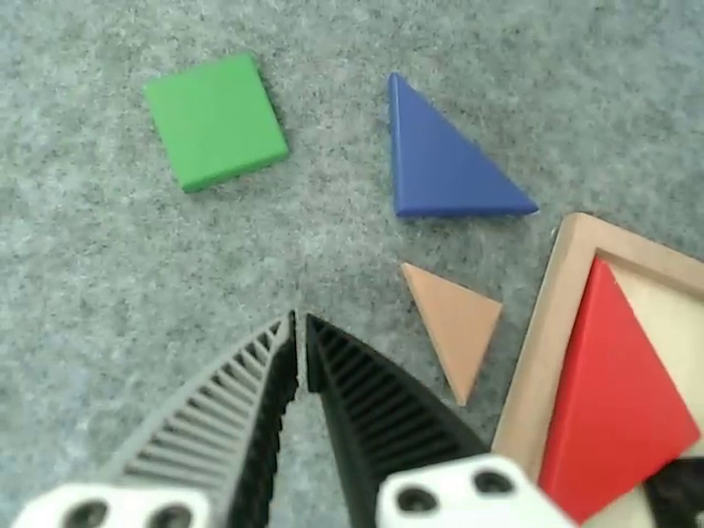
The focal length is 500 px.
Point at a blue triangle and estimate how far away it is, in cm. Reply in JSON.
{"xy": [446, 165], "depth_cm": 15.4}
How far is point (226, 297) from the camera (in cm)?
15.4
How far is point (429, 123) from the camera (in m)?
0.16
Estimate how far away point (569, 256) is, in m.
0.16
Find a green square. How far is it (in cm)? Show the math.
Pixel: (218, 121)
Opposite edges: (195, 66), (234, 176)
Size in the image = sqrt((234 - 195)**2 + (176 - 66)**2) = 117 px
Actual size ~ 3.4 cm
Distance from the camera = focal length * actual size / size in the image = 500 * 3.4 / 117 = 14.5 cm
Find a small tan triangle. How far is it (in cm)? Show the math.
Pixel: (457, 331)
Opposite edges: (429, 336), (502, 306)
Size in the image = sqrt((502 - 429)**2 + (336 - 306)**2) = 79 px
Actual size ~ 2.3 cm
Distance from the camera = focal length * actual size / size in the image = 500 * 2.3 / 79 = 14.6 cm
